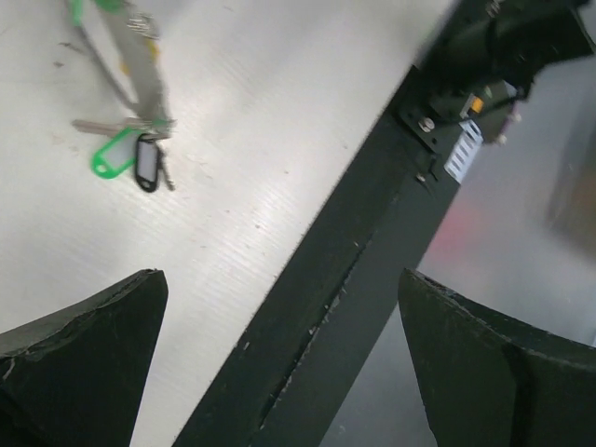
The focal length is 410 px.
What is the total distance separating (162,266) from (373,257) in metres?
0.201

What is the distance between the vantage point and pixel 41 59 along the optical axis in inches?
10.82

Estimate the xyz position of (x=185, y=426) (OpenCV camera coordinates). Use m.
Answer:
(-0.091, 0.165, 0.321)

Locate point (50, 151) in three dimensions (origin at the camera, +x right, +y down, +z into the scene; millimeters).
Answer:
(-175, -51, 278)

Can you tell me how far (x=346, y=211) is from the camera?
0.387m

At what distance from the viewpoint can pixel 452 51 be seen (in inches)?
16.09

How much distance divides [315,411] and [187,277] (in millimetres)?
175

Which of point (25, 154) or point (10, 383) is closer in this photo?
point (10, 383)

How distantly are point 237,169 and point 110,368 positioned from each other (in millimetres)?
250

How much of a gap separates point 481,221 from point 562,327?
208mm

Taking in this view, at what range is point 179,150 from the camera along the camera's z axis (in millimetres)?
317

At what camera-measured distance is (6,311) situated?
0.874ft

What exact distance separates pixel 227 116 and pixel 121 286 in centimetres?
24.2

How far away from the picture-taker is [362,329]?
39.7 cm

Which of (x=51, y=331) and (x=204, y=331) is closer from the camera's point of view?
(x=51, y=331)

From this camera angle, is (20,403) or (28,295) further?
(28,295)

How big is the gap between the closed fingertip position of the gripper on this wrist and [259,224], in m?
0.201

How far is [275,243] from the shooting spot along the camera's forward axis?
35.4cm

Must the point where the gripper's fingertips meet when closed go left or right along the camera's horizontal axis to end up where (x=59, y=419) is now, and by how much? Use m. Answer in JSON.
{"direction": "left", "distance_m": 0.041}

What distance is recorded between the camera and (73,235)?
0.284m

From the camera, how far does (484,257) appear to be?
0.473 m

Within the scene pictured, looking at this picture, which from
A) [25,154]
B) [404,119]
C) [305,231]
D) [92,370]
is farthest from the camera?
[404,119]

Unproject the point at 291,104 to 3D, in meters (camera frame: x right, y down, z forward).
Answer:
(-0.006, -0.105, 0.360)

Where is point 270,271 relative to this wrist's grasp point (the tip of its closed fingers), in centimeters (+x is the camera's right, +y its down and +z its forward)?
(-1.8, 2.2, 20.4)

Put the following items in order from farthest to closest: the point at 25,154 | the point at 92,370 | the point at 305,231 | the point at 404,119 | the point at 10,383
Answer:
the point at 404,119, the point at 305,231, the point at 25,154, the point at 92,370, the point at 10,383

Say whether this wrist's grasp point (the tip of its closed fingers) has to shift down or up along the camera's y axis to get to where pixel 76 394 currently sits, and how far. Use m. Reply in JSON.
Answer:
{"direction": "down", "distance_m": 0.018}

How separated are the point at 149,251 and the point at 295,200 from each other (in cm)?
13.2
